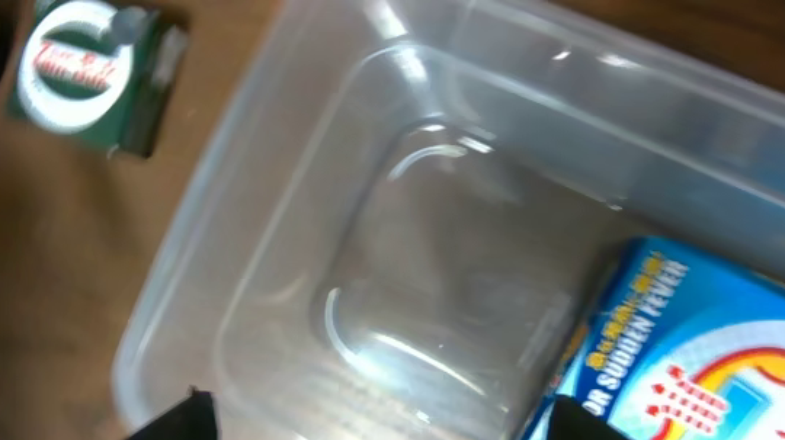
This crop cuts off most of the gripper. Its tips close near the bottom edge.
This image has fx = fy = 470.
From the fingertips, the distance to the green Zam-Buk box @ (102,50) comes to 20.9 centimetres.
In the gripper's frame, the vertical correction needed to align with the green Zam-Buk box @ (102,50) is 7.0 centimetres up.
